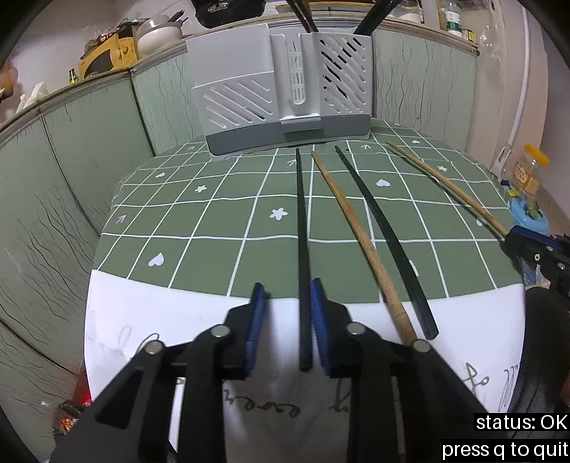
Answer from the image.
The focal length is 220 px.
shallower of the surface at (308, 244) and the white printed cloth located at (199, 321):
The white printed cloth located at (199, 321)
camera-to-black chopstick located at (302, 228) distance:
6.4 inches
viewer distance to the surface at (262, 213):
7.3 inches
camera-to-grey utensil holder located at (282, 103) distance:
9.9 inches
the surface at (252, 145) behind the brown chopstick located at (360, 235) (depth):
5.2 inches
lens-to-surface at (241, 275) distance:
5.5 inches
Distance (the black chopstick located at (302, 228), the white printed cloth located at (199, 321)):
3.8 inches
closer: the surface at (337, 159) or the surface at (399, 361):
The surface at (399, 361)
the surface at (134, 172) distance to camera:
11.9 inches
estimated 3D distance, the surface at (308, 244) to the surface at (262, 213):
2.1 inches
